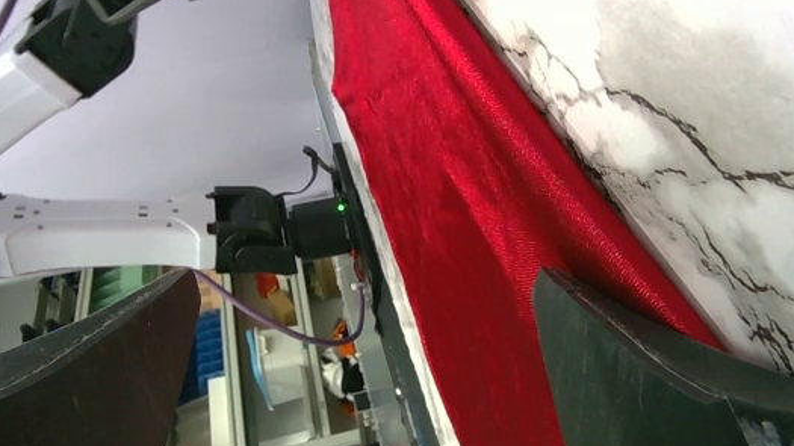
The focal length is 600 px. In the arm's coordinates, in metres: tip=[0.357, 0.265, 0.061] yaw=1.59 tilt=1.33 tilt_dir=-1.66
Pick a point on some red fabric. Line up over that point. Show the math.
Red fabric: at (483, 195)
Where the gripper would land: (534, 246)
Error right in the picture ≈ -0.037 m
Error up in the picture ≈ -0.017 m (measured parallel to the ground, though from here the point appears above the landing spot)
Picture right, in the arm's axes = (cos(yaw), sin(yaw)) = (cos(1.59), sin(1.59)) = (-0.019, 1.000)
Picture up, in the arm's axes = (-sin(yaw), cos(yaw)) = (-1.000, -0.019)
Move = error right · picture right + error up · picture up = -0.037 · (-0.019, 1.000) + (-0.017) · (-1.000, -0.019) = (0.018, -0.037) m
Target = tip + move = (0.357, 0.265) + (0.018, -0.037) = (0.375, 0.228) m
Distance to move = √(0.018² + (-0.037)²) = 0.041 m
Lined up before moving (within 0.02 m)? 0.041 ≥ 0.02, so no
